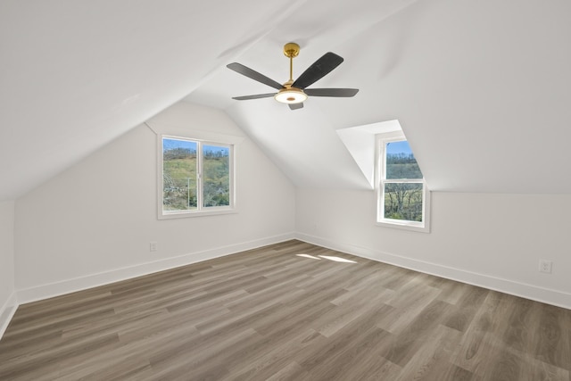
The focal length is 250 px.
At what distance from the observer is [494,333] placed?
217cm

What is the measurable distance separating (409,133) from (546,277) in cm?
216

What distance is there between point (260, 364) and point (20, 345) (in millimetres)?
1923

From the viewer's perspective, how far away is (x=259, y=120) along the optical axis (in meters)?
4.12

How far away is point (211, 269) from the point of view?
12.0 ft

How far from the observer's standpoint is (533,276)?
282 cm

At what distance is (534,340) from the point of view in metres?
2.08

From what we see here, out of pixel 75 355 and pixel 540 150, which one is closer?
pixel 75 355

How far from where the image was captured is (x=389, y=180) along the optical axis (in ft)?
13.3

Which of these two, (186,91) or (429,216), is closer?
(186,91)

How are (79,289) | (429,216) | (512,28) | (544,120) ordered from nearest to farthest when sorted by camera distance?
(512,28)
(544,120)
(79,289)
(429,216)

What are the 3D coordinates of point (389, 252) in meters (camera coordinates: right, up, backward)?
(1.65, -0.98, -3.98)

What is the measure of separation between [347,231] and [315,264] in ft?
3.33

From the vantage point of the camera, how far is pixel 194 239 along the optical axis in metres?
3.98

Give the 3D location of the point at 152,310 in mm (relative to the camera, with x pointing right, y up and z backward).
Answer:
(-1341, -1211, -2525)

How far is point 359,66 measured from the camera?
8.40 feet

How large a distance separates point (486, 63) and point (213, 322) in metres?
3.23

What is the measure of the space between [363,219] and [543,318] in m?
2.34

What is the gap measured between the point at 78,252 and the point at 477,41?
4460 millimetres

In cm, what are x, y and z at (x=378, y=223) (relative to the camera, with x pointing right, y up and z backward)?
(152, -54, -410)

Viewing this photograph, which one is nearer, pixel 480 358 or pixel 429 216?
pixel 480 358

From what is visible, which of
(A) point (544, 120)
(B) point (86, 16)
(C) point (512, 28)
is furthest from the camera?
(A) point (544, 120)

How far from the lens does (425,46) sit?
2.13 meters
